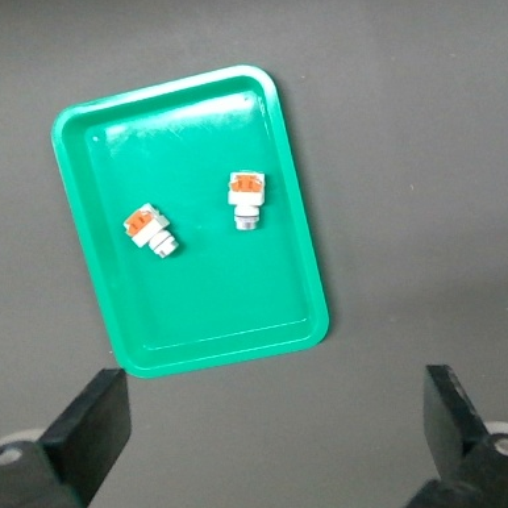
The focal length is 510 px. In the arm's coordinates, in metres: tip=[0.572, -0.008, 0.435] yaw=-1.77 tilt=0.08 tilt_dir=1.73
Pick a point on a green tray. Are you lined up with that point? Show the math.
Green tray: pixel (298, 233)
Where the gripper would land: (330, 217)
Error right in the image ≈ -0.036 m
Error up in the image ≈ -0.013 m
Image right, in the arm's axes = (cos(yaw), sin(yaw)) = (cos(-1.77), sin(-1.77)) = (-0.198, -0.980)
Image up, in the arm's axes = (-sin(yaw), cos(yaw)) = (0.980, -0.198)
Move = error right · image right + error up · image up = -0.036 · (-0.198, -0.980) + (-0.013) · (0.980, -0.198) = (-0.006, 0.038) m
Target = tip + move = (0.572, -0.008) + (-0.006, 0.038) = (0.566, 0.030) m
Length of the move = √((-0.006)² + 0.038²) = 0.038 m
Lined up (within 0.02 m)? 0.038 ≥ 0.02, so no
